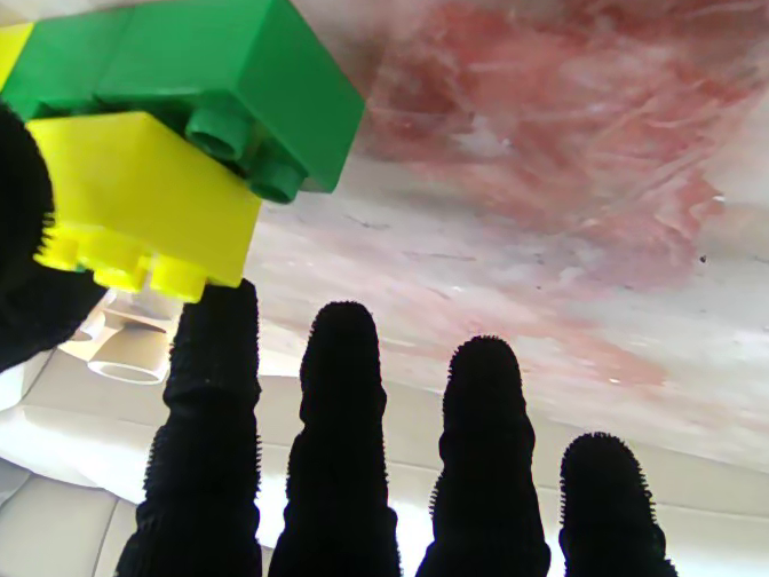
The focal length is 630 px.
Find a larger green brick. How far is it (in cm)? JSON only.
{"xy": [221, 64], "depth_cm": 9.7}
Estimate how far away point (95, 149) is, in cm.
10.0
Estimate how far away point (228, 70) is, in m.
0.096
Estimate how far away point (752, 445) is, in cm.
30.0
